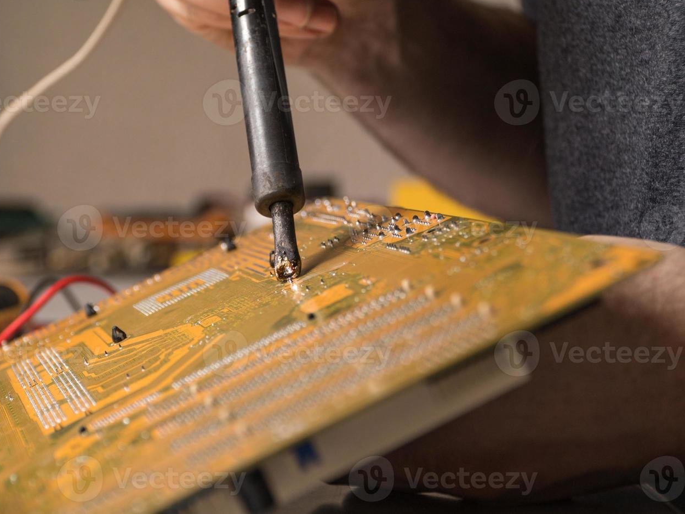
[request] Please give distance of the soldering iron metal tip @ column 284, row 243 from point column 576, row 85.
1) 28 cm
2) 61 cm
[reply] 1) 28 cm
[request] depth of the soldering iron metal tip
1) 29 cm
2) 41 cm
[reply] 2) 41 cm
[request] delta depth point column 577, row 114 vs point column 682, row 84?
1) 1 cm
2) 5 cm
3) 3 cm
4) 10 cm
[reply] 4) 10 cm
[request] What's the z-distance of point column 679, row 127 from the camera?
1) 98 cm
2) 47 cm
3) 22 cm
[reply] 2) 47 cm
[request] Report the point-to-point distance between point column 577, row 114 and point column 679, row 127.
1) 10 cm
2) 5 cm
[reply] 1) 10 cm
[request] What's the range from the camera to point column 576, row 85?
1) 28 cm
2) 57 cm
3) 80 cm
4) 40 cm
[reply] 2) 57 cm
